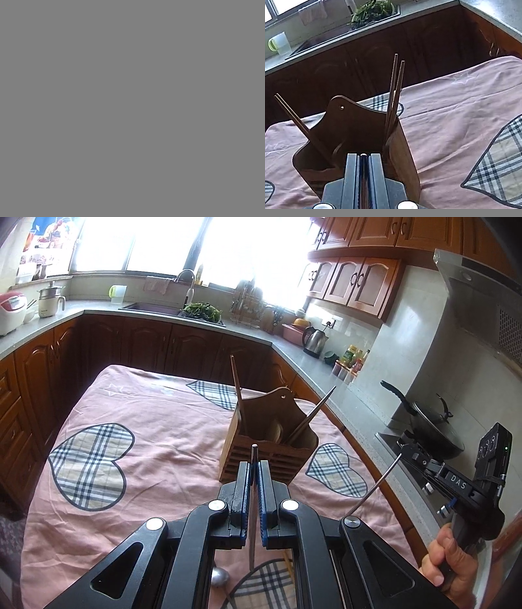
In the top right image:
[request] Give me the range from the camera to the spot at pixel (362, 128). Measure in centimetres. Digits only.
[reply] 33.6
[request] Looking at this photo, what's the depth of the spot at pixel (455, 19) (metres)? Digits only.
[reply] 1.298
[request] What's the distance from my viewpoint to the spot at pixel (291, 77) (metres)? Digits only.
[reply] 1.497
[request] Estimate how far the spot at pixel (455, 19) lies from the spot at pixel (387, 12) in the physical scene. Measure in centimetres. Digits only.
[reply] 43.9
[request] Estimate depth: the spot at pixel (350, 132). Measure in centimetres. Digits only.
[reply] 34.3
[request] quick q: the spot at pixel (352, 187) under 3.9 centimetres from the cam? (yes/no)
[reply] No.
